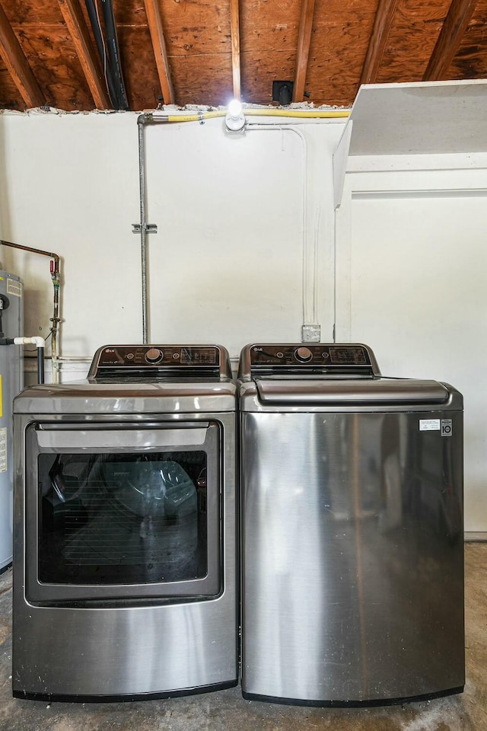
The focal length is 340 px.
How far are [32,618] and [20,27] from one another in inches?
109

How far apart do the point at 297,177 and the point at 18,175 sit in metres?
1.73

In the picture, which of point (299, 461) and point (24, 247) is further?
point (24, 247)

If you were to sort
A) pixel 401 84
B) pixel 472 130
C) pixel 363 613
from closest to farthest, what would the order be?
pixel 363 613 < pixel 401 84 < pixel 472 130

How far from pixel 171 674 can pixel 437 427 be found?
1.15 m

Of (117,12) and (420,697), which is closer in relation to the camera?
(420,697)

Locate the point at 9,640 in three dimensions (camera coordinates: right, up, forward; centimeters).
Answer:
(-93, -109, 135)

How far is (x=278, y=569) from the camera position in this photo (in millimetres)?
1069

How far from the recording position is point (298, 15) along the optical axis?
1778 mm

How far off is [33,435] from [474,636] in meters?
1.84

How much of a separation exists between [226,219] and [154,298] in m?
0.67

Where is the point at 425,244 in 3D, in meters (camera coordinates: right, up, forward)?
(1.14, 0.76, 2.13)

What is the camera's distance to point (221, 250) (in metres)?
2.13

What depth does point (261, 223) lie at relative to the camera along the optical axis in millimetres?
2119

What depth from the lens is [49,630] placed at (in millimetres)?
1066

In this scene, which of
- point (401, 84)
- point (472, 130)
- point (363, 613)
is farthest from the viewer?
point (472, 130)

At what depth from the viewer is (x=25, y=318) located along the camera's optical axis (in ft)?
6.95

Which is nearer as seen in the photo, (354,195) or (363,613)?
(363,613)

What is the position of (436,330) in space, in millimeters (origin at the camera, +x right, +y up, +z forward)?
(1214, 218, 2141)

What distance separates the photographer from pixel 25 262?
2.12 m

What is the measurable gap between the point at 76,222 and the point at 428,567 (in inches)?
97.1

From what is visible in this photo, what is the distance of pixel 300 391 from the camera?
3.53ft

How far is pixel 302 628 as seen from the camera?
3.48ft
